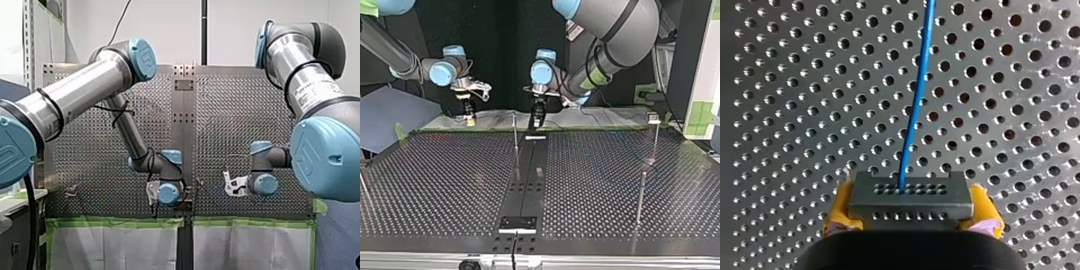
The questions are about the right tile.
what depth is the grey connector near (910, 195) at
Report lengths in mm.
119 mm
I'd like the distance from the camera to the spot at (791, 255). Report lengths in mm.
351 mm
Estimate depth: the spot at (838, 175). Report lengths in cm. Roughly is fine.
31 cm
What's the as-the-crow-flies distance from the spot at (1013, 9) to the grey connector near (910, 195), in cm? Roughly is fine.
18 cm
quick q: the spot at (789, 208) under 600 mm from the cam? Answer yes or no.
yes
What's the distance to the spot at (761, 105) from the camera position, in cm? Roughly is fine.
30 cm
